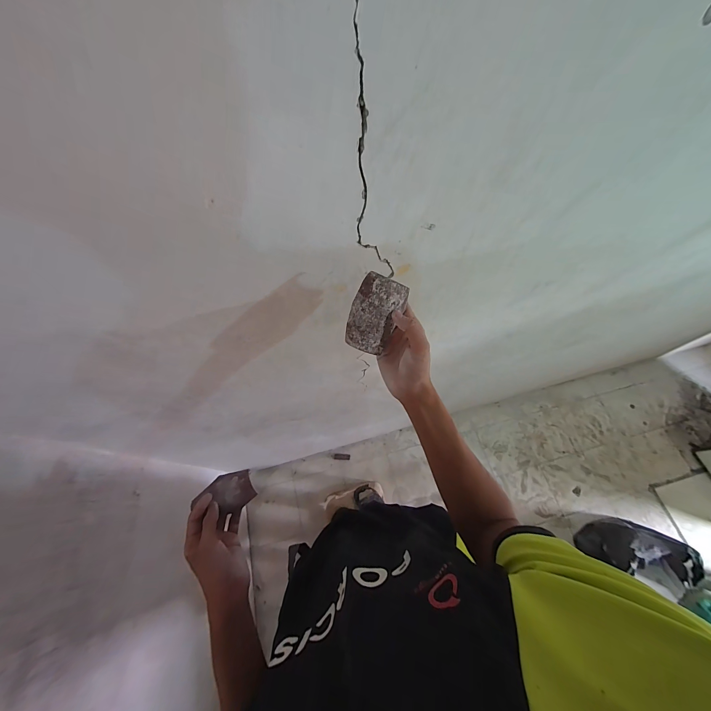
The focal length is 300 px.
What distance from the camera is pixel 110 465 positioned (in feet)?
2.68

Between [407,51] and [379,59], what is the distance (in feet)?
0.07

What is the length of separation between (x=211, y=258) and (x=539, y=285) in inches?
25.57

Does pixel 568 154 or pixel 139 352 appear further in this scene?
pixel 139 352

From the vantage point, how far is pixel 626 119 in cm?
33.9

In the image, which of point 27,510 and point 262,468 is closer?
point 27,510

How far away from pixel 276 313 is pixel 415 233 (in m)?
0.24

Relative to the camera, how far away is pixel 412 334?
37.6cm

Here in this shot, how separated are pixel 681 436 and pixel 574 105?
239.0cm

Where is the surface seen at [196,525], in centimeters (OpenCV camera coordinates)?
(-23.1, 24.6, 43.5)

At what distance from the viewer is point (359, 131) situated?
27.4 centimetres

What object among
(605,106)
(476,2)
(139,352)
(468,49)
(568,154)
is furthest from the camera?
(139,352)

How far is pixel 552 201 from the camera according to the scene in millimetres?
425

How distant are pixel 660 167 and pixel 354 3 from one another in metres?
0.48

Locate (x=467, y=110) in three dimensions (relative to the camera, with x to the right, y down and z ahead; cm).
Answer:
(10.6, -23.2, 28.4)

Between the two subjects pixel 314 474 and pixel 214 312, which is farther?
pixel 314 474

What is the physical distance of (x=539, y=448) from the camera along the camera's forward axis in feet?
6.03

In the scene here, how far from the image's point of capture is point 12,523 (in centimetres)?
57.1

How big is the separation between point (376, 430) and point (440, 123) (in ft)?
5.76

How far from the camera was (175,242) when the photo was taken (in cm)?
32.5

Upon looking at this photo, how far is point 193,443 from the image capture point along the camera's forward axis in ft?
3.69

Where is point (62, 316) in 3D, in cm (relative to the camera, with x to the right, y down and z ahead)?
(-61.4, -8.1, 62.7)

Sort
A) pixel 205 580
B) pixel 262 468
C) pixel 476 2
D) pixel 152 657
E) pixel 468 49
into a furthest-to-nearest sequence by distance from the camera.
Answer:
pixel 262 468 → pixel 152 657 → pixel 205 580 → pixel 468 49 → pixel 476 2
